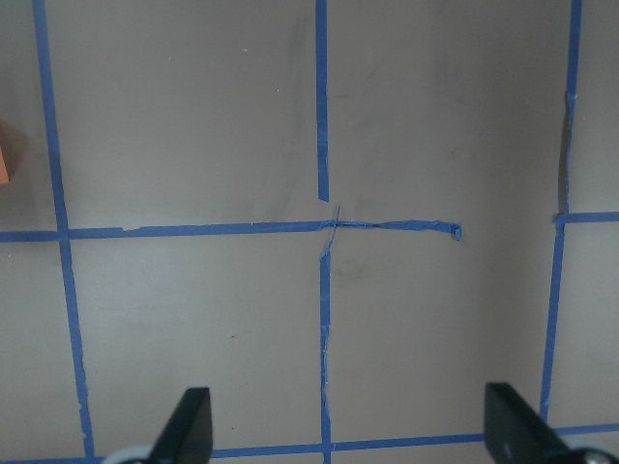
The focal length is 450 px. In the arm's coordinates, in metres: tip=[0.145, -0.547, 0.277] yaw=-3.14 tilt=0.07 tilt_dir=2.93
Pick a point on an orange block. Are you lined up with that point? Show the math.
Orange block: pixel (3, 166)
Going straight down, the gripper lands at: (305, 259)
Error right in the picture ≈ -0.268 m
Error up in the picture ≈ 0.093 m
Picture right, in the arm's axes = (cos(yaw), sin(yaw)) = (cos(-3.14), sin(-3.14)) = (-1.000, -0.002)
Picture up, in the arm's axes = (-sin(yaw), cos(yaw)) = (0.002, -1.000)
Move = error right * picture right + error up * picture up = -0.268 * (-1.000, -0.002) + 0.093 * (0.002, -1.000) = (0.268, -0.092) m
New position = tip + move = (0.145, -0.547) + (0.268, -0.092) = (0.413, -0.639) m
Distance to move = sqrt(0.268^2 + (-0.092)^2) = 0.283 m
Lined up (within 0.02 m)? 0.283 >= 0.02, so no
